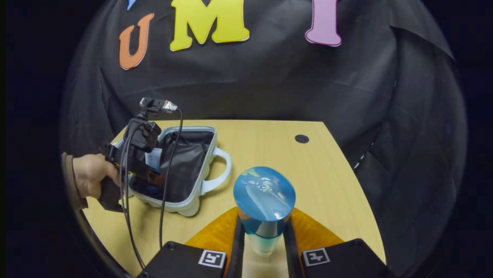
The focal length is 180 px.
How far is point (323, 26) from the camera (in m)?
0.500
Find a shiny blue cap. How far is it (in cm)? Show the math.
Location: (263, 189)
Edges: (233, 193), (292, 209)
Size in pixels = sqrt((292 - 233)^2 + (209 - 193)^2) = 61 px
Actual size: about 3.3 cm
Distance from the camera = focal length * actual size / size in pixels = 180 * 3.3 / 61 = 9.7 cm
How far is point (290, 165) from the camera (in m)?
0.549
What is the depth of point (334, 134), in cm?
87.1
